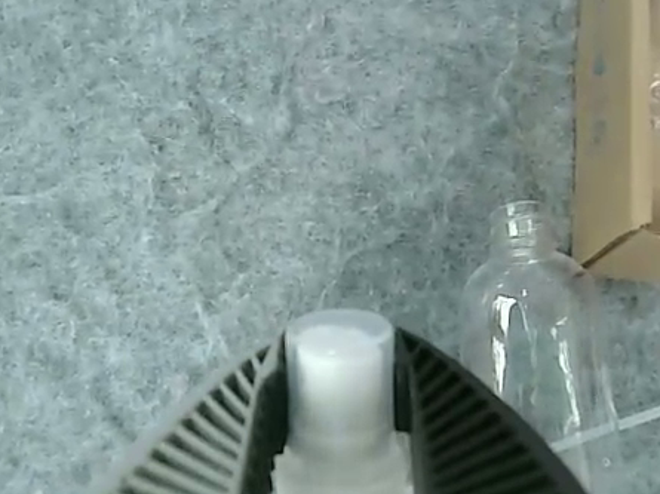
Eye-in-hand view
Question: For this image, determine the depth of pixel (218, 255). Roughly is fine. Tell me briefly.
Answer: From the lens, pixel (218, 255) is about 0.25 metres away.

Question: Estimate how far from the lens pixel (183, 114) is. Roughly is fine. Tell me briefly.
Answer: Pixel (183, 114) lies at roughly 0.27 metres from the camera.

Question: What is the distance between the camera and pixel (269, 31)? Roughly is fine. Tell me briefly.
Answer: Measured from the camera, pixel (269, 31) is 0.27 metres away.

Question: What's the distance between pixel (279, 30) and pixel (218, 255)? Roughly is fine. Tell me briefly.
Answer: Straight-line distance, pixel (279, 30) to pixel (218, 255): 0.09 metres.

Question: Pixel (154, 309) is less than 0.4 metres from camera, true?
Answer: yes

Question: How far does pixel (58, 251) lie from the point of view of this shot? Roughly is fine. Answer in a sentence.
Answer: From the look of it, pixel (58, 251) is 0.26 metres from the camera.

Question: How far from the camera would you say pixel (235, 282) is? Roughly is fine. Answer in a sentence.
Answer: The estimated depth of pixel (235, 282) from the camera is 0.25 metres.

